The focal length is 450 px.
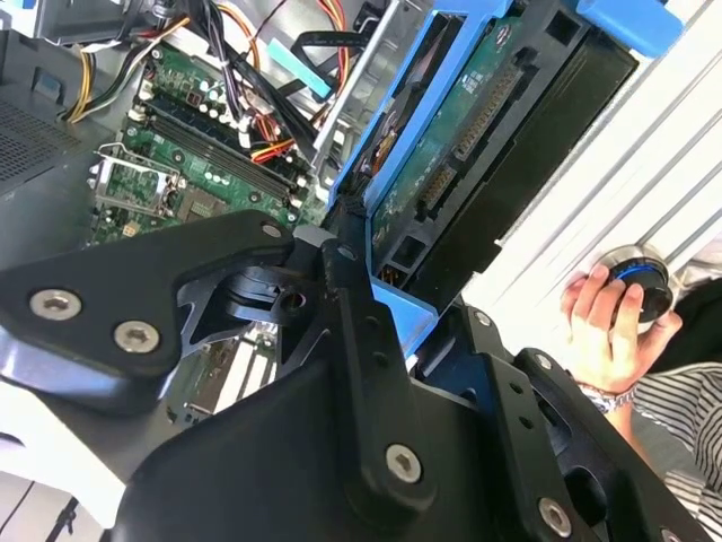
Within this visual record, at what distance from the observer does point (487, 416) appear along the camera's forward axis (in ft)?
0.280

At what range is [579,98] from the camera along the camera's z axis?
0.093 m

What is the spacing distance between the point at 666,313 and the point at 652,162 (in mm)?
146

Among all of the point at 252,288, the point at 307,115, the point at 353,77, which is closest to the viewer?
the point at 252,288

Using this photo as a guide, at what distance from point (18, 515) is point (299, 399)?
1543 mm

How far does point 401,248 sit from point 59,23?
0.787 feet

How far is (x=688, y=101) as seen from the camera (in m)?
0.376

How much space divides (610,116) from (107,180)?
0.444m

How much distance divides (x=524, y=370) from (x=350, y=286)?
0.050 m

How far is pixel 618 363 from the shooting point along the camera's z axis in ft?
1.438

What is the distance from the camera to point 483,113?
0.102 metres

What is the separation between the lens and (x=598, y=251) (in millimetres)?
454

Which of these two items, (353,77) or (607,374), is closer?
(353,77)

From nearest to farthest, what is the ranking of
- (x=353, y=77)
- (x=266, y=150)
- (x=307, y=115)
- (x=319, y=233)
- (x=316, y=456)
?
1. (x=316, y=456)
2. (x=319, y=233)
3. (x=353, y=77)
4. (x=266, y=150)
5. (x=307, y=115)

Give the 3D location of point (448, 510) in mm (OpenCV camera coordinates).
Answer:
(13, 36, 66)

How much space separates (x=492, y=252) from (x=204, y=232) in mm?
69

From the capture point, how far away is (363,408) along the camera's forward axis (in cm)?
6.8

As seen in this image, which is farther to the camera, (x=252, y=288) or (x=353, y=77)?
(x=353, y=77)

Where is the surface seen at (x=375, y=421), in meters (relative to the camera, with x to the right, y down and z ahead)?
(0.002, 0.023, 0.067)

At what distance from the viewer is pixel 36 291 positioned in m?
0.064

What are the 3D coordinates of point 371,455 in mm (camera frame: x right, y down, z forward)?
(2, 26, 61)

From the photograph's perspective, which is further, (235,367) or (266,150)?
(235,367)

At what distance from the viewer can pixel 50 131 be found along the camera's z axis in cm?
35.1
